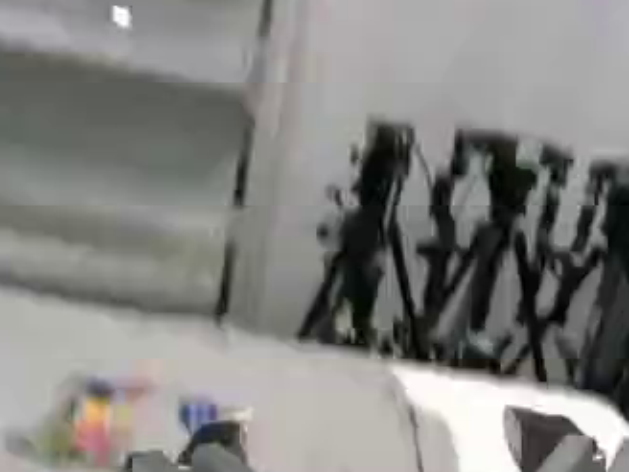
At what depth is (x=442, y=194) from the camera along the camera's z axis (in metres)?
1.213

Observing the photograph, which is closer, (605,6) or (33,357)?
(33,357)

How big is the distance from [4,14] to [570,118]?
4.442ft

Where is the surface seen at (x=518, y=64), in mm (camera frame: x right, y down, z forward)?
(532, -443, 1649)

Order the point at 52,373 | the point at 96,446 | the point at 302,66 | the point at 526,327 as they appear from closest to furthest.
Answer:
the point at 96,446
the point at 52,373
the point at 526,327
the point at 302,66

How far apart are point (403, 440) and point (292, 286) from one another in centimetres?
122.8

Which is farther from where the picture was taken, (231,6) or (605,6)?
(605,6)

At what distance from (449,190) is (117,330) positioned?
80.9cm

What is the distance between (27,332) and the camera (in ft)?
1.774

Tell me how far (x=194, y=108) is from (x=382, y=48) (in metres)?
0.505

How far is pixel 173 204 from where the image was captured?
1454 millimetres

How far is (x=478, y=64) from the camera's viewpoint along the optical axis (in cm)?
164.3

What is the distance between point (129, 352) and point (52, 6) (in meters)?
1.098

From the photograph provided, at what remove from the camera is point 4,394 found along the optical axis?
0.446 metres

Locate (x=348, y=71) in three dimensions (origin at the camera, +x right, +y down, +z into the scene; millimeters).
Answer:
(87, -402, 1614)

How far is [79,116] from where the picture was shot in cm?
142.3

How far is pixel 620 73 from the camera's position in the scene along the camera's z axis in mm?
1668

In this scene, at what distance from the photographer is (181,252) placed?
108.3 cm

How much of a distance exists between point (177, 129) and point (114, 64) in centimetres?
17.6

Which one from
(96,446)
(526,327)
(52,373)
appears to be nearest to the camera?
(96,446)

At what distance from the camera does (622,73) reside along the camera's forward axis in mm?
1668

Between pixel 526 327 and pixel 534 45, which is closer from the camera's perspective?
pixel 526 327

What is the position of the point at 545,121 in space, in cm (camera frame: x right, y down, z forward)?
(62.0, -30.4, 168.5)
